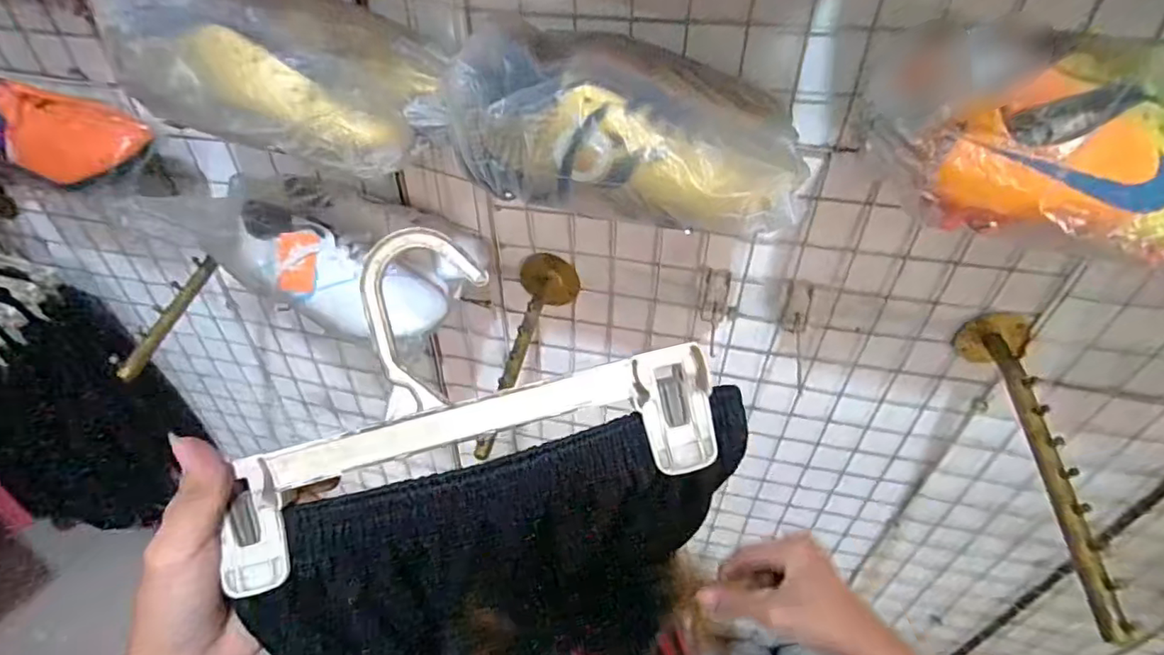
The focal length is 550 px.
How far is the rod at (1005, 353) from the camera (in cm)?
50.0
